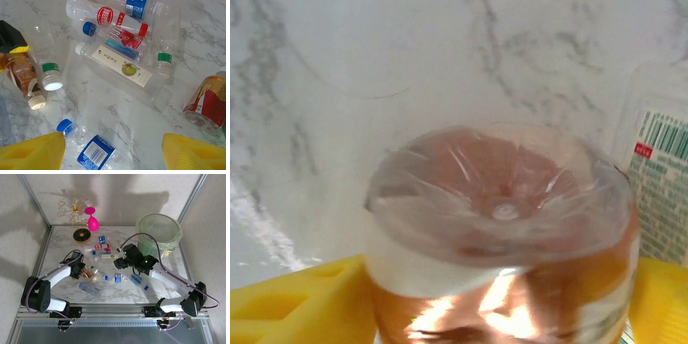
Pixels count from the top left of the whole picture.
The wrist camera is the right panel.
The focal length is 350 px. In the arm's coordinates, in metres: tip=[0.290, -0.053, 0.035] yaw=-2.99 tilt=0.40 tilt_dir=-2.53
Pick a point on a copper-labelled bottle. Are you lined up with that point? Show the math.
Copper-labelled bottle: at (502, 236)
Where the gripper would land: (504, 273)
Offset right in the picture: about -0.005 m
Offset up in the picture: about 0.020 m
Picture right, in the arm's axes = (cos(yaw), sin(yaw)) = (cos(-2.99), sin(-2.99)) = (-0.989, -0.151)
Picture up, in the arm's axes = (-sin(yaw), cos(yaw)) = (0.151, -0.989)
Move = offset right * picture right + offset up * picture up = -0.005 * (-0.989, -0.151) + 0.020 * (0.151, -0.989) = (0.008, -0.019) m
Goal = tip + move = (0.290, -0.053) + (0.008, -0.019) = (0.298, -0.072) m
Distance to move = sqrt(0.008^2 + (-0.019)^2) = 0.021 m
Lined up (within 0.02 m)? 0.021 >= 0.02, so no
